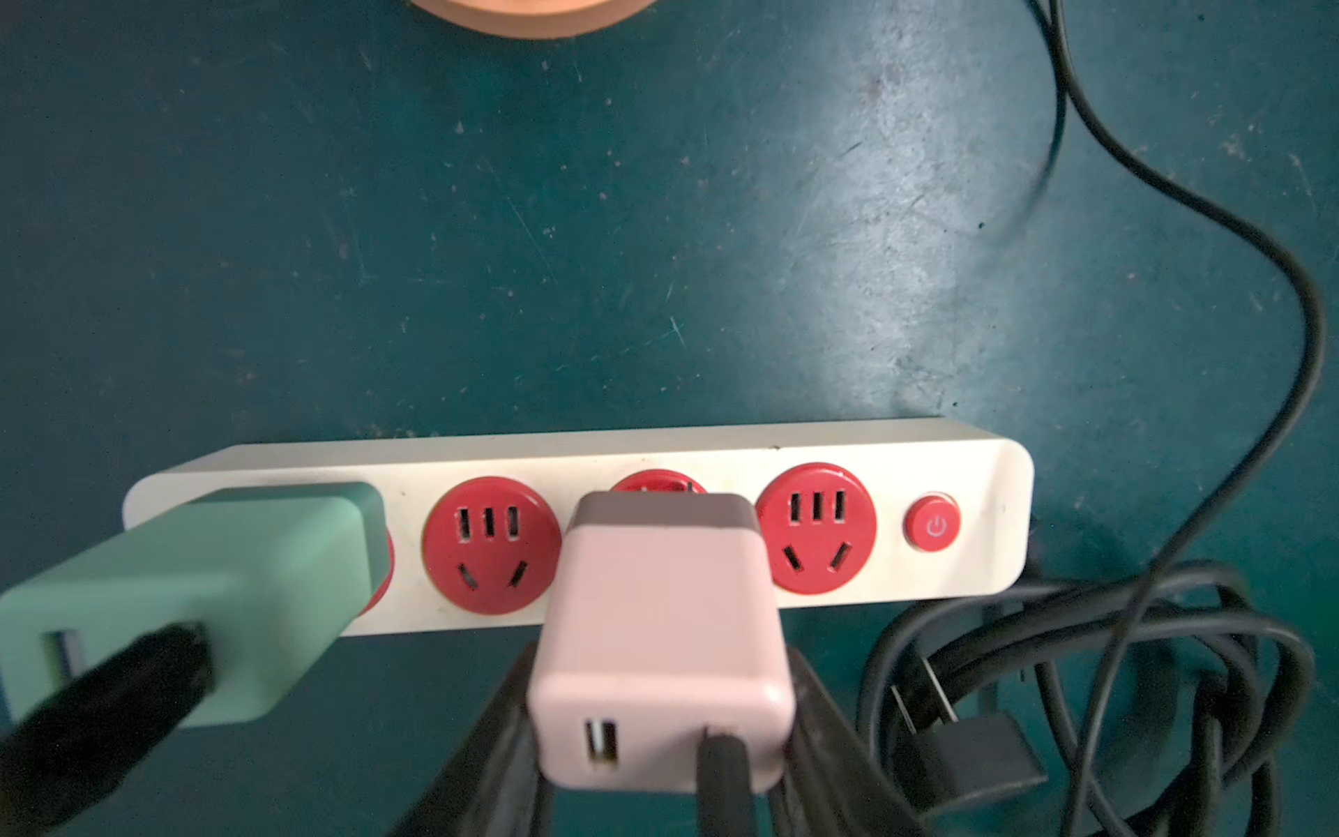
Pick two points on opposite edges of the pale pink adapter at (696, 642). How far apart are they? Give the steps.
True size ≈ 3.9 cm
Edge pixels: (540, 640), (784, 644)
Apparent size = sqrt((784 - 540)^2 + (644 - 640)^2) = 244 px
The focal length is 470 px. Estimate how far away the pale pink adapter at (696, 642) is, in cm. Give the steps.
Depth = focal length * true size / apparent size = 470 * 3.9 / 244 = 7.5 cm
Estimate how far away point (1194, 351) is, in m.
0.17
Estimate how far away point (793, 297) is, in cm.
15.0
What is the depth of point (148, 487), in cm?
11.7
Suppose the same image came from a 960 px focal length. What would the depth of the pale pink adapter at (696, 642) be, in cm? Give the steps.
Depth = focal length * true size / apparent size = 960 * 3.9 / 244 = 15.3 cm
